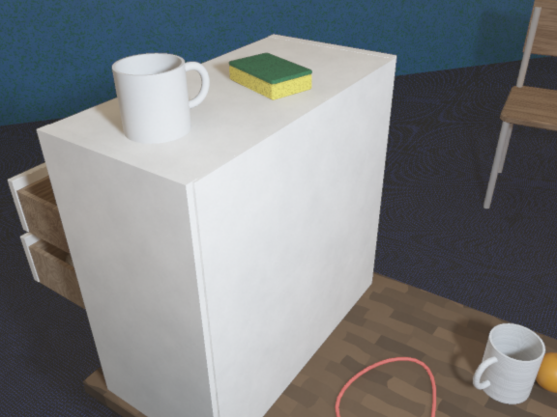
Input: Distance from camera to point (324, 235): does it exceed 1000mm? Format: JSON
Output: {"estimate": false}
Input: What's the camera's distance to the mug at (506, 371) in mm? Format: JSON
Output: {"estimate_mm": 847}
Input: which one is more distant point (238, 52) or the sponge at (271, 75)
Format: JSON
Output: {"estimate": "point (238, 52)"}
